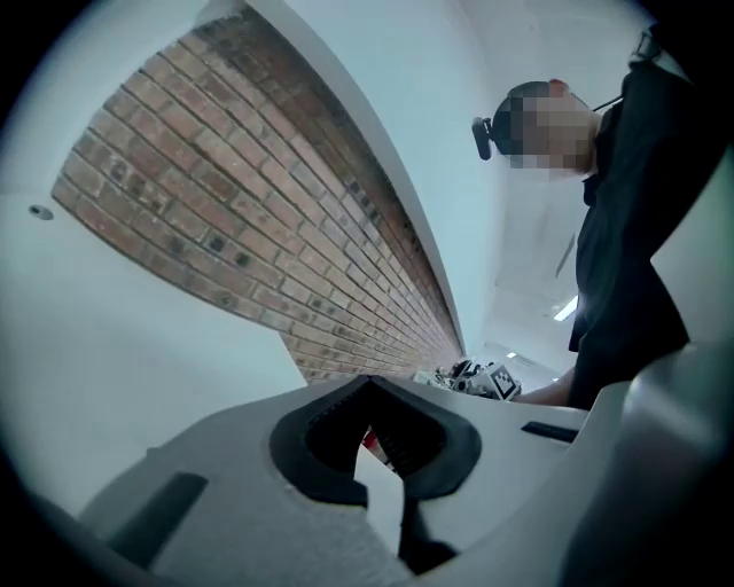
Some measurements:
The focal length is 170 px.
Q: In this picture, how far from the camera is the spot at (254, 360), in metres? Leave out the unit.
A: 0.320
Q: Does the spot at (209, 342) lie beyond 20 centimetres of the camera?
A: Yes
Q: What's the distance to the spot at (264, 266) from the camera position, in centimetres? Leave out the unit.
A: 44.7
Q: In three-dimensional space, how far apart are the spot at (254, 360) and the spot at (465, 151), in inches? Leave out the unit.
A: 49.9
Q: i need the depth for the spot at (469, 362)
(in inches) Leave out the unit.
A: 70.9
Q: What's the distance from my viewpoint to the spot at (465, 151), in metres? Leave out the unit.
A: 0.722
